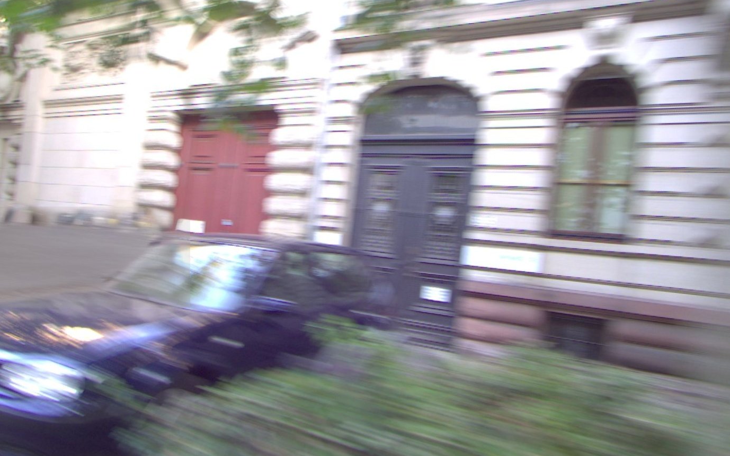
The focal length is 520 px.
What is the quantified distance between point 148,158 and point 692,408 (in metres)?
10.1

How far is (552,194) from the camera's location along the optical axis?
7.66m

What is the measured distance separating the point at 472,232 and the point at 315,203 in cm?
261

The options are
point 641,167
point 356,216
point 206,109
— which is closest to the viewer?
point 206,109

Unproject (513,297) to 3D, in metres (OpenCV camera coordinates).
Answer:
(2.02, 0.93, 7.27)

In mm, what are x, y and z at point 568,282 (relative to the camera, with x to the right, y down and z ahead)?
(2732, 712, 7203)

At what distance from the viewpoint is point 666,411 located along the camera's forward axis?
590 centimetres

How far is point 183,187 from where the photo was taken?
1081cm

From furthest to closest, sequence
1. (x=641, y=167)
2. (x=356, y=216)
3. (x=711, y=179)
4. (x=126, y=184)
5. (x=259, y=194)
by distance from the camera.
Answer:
(x=126, y=184)
(x=259, y=194)
(x=356, y=216)
(x=641, y=167)
(x=711, y=179)

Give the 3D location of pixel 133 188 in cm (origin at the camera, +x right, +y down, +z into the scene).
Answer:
(-491, -81, 1084)

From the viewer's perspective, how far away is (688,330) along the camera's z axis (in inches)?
252

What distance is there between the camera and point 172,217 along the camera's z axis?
10900 mm

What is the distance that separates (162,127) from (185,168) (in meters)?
0.93

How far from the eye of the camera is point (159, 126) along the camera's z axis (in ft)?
35.7

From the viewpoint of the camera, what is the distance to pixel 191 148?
10.9 meters

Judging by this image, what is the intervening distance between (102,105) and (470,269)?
917 cm

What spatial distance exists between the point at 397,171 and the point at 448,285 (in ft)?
6.53

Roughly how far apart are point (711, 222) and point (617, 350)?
181 centimetres

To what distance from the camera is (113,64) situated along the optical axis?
8.49 ft

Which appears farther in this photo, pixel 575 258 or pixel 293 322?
pixel 575 258

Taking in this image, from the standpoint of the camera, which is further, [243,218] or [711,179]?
[243,218]

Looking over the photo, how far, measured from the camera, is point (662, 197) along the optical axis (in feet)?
22.1

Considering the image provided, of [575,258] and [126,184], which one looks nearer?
[575,258]
